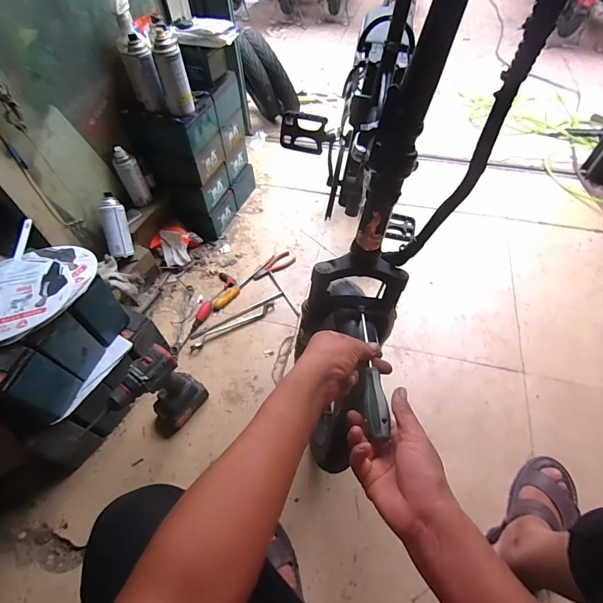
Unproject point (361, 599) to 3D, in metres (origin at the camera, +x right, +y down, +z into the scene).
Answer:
(0.111, 0.553, 0.664)

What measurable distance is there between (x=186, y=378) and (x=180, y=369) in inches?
4.13

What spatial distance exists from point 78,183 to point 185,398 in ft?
2.049

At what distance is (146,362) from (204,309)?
35.6cm

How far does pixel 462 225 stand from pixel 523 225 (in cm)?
21.1

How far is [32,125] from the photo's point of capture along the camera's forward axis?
0.769m

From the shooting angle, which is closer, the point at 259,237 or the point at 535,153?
the point at 259,237

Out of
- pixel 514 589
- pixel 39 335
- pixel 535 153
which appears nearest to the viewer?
pixel 514 589

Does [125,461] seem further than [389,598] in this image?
Yes

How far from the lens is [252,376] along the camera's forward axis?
92.1 cm

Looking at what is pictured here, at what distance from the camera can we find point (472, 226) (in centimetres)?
121.3

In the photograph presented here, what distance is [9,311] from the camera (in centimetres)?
62.3

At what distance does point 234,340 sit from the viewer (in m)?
0.978

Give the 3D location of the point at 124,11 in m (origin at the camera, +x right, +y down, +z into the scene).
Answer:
(-0.409, -0.669, 0.826)

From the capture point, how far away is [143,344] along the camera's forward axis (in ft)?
2.681

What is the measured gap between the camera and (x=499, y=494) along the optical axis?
29.62 inches

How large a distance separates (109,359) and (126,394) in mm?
144

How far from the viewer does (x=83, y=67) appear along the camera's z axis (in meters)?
0.830

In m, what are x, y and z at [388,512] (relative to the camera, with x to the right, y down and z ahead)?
(0.088, 0.212, 0.361)

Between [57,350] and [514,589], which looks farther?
[57,350]

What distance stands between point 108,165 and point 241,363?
0.646 metres

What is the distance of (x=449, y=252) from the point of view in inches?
44.95

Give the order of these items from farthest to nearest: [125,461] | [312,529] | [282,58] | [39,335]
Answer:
[282,58] → [125,461] → [312,529] → [39,335]
